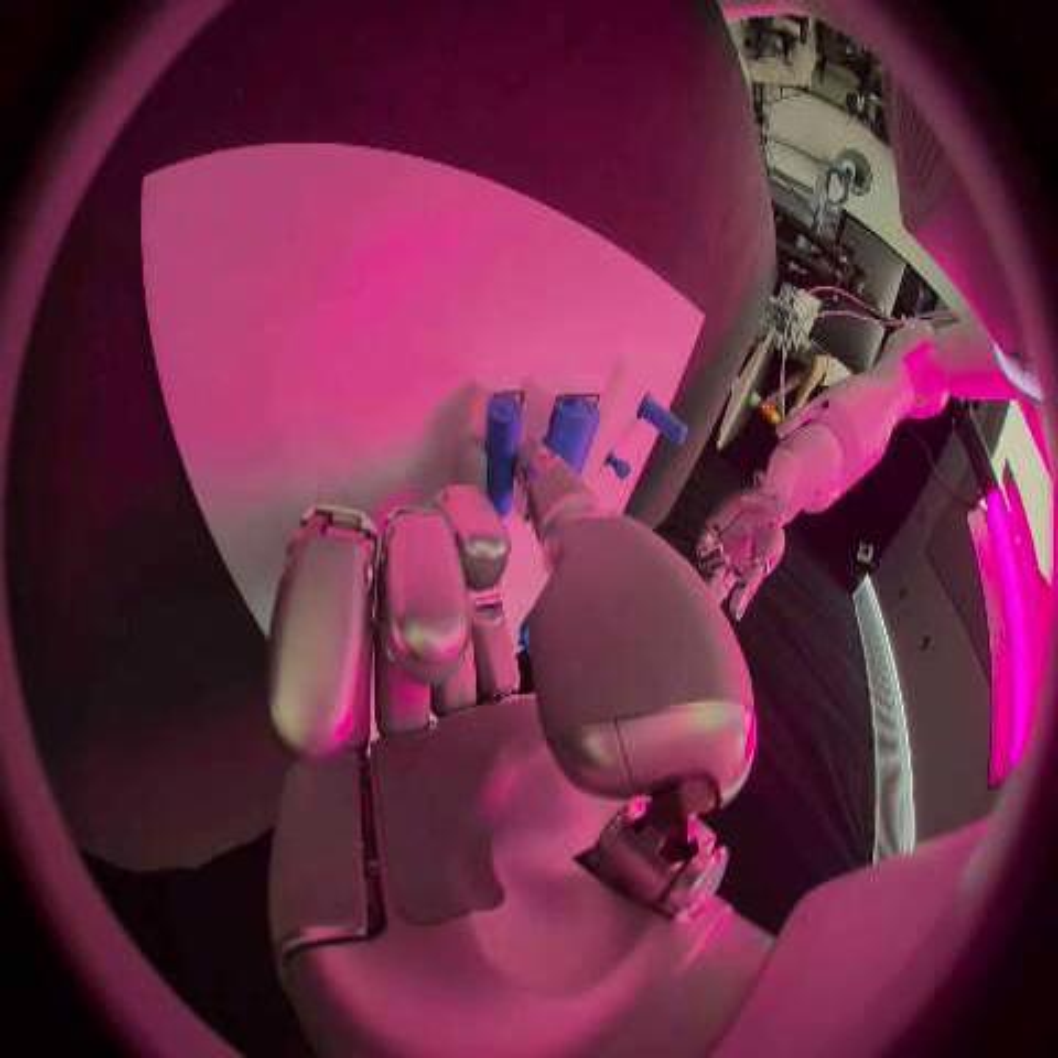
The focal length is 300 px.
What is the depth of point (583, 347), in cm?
15.9
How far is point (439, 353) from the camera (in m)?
0.105
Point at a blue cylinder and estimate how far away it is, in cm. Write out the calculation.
Position in the image: (574, 419)
Edges: (550, 425), (593, 437)
Size in the image = sqrt((593 - 550)^2 + (437 - 425)^2) = 45 px
True size: about 2.3 cm
Distance = focal length * true size / size in the image = 300 * 2.3 / 45 = 15.3 cm
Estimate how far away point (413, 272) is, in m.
0.082
